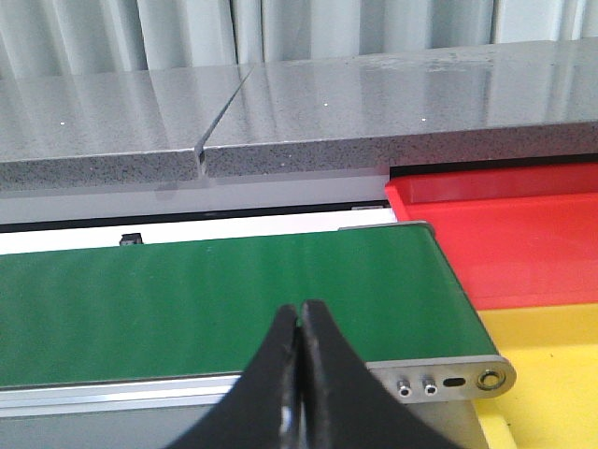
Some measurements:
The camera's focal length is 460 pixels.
Which way, and how far, should the hand shift sideways to be centered on the red tray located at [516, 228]? In mm, please. Use signs: + is right.
Answer: +229
Would the gripper still be short of the red tray after advancing 100 millimeters in the direction it points?
Answer: Yes
